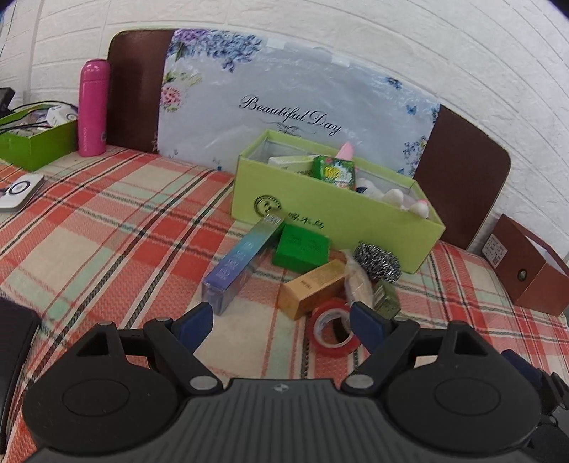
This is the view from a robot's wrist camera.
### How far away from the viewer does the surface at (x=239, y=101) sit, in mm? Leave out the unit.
396

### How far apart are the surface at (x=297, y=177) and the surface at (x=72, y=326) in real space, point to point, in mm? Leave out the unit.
277

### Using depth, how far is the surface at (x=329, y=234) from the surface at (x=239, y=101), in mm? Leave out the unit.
269

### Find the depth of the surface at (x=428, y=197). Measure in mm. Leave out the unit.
442

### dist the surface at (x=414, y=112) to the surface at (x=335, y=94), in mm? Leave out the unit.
138

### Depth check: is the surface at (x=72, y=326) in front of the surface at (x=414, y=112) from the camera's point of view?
Yes

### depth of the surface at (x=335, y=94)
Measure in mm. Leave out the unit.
371

